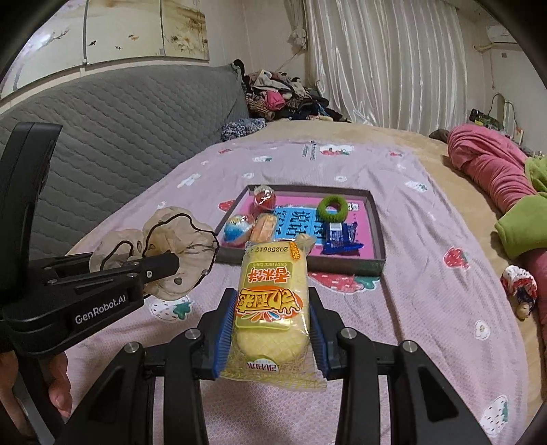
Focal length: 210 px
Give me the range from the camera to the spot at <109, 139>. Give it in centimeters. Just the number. 53.3
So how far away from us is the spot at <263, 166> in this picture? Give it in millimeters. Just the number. 662
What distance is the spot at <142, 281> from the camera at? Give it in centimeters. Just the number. 10.2
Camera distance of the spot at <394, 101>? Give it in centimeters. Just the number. 179.4
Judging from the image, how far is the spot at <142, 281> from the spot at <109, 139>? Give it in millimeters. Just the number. 780
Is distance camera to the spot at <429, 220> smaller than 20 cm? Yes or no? No
